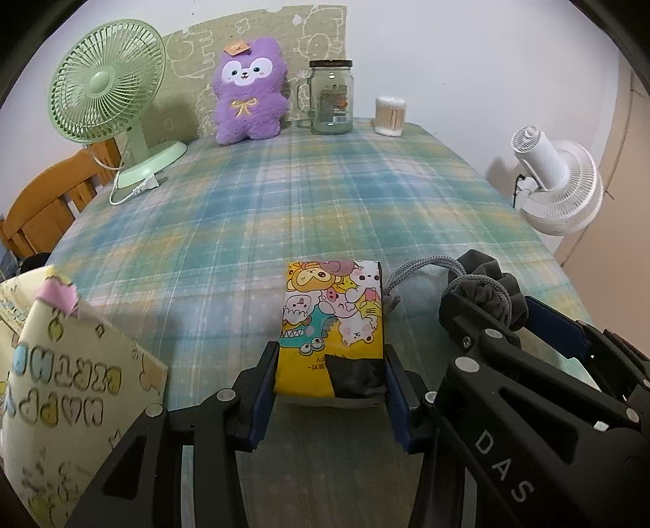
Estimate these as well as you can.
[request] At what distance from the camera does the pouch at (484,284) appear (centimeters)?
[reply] 10.8 centimeters from the camera.
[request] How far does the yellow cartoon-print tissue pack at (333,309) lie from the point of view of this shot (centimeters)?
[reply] 11.4 centimeters, roughly.
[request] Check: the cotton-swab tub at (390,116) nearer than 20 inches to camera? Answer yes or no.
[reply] Yes
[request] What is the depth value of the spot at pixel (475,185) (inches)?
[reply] Around 10.7 inches.
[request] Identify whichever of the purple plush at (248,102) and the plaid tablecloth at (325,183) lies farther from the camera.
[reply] Probably the purple plush.
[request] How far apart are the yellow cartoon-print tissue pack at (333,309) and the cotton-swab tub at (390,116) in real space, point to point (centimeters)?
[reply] Somewhere around 40.6 centimeters.
